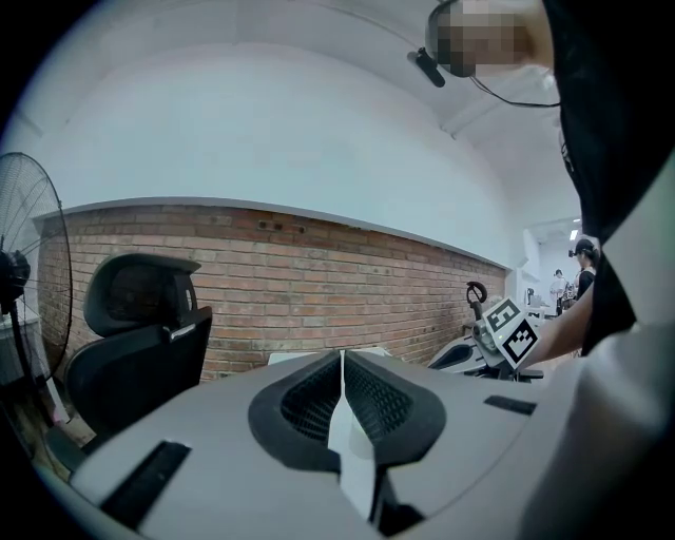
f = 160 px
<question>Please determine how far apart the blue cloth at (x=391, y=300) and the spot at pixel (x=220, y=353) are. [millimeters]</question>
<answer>no blue cloth visible</answer>
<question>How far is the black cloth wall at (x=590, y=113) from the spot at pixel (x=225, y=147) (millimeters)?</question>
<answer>black cloth wall not found</answer>
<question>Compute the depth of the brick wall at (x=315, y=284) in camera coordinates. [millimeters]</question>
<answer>about 805 millimeters</answer>
